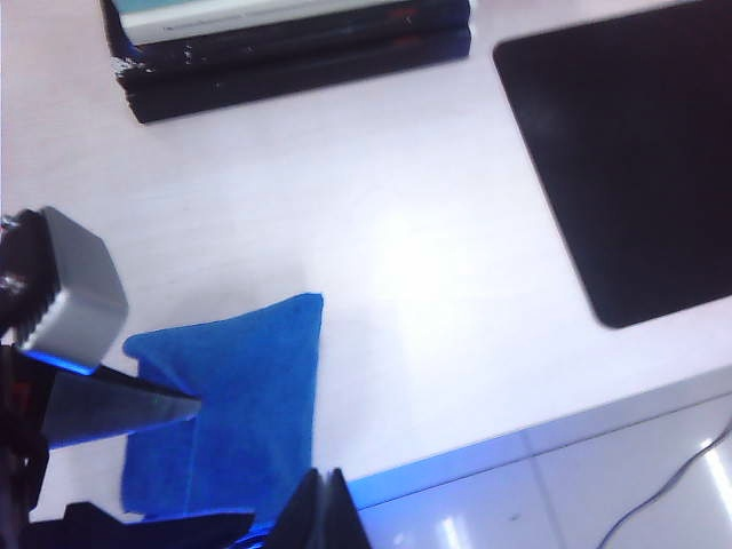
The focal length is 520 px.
Which lies at a shorter distance from the camera: pixel (604, 106) or pixel (128, 404)?
Answer:
pixel (128, 404)
In this picture, how far from the camera is pixel (316, 378), in millimetres?
Answer:
387
how far away is pixel (41, 45) from the camera in this shot
Give it in millimetres.
Answer:
461
3000 mm — is pixel (538, 447) closer than that to the camera?
Answer:
Yes.
Give me the depth of pixel (523, 49). Give it in millimetres.
Answer:
478
